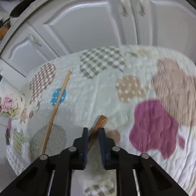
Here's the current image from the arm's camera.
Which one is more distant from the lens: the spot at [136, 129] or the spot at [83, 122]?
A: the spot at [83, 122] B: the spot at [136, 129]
A
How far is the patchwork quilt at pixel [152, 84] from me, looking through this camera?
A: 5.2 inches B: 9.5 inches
A
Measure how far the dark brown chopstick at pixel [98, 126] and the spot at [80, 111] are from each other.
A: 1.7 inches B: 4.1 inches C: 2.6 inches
A
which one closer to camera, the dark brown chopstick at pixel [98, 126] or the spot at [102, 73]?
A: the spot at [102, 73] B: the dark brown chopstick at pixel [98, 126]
B
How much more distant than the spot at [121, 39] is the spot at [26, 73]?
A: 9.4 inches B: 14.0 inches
A
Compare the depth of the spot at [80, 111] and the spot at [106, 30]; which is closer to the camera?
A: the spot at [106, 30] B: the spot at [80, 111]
B
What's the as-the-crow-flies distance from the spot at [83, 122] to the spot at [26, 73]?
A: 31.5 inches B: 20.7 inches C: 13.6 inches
A
